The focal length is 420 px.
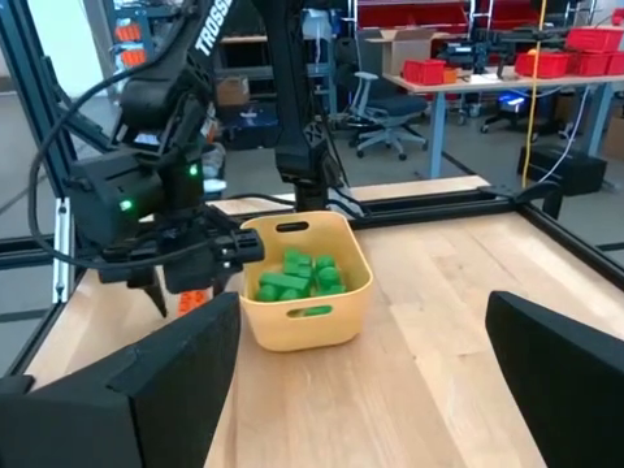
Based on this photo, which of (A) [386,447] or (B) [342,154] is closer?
(A) [386,447]

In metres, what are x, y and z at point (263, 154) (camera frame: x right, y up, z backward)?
(-0.424, 0.698, -3.696)

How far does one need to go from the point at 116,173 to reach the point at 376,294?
0.334m

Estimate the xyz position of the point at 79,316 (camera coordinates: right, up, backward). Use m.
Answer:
(-0.294, -0.104, -0.537)

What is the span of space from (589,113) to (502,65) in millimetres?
843

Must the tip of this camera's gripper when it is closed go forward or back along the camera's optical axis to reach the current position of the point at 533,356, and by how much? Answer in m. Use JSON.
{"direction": "back", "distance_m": 0.024}

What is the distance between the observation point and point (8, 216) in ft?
9.269

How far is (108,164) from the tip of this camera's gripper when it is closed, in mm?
326

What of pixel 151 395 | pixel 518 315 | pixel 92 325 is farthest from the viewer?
pixel 92 325

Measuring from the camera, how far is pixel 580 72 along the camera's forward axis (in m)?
2.396

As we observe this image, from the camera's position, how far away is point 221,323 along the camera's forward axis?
0.090 metres

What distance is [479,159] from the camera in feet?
11.128

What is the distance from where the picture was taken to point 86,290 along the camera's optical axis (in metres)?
0.589

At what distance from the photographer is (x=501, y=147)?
11.903 ft

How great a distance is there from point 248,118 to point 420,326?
3556 mm

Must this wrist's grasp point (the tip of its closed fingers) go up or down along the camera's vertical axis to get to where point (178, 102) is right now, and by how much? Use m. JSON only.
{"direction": "up", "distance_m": 0.142}

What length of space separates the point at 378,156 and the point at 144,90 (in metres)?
3.286

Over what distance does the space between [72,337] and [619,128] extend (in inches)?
150.20

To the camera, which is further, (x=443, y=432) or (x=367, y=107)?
(x=367, y=107)

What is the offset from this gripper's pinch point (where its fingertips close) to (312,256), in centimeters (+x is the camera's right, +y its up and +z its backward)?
(-1.2, -1.3, -49.2)

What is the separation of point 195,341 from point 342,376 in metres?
0.373

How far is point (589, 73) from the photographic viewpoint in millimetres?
2385

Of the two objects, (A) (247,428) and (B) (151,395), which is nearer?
(B) (151,395)

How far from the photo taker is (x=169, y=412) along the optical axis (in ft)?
0.227

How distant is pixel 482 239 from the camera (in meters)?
0.648

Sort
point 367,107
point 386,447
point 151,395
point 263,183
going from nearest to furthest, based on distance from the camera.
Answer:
point 151,395
point 386,447
point 263,183
point 367,107

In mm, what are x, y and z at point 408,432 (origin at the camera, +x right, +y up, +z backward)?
(85, -174, -366)
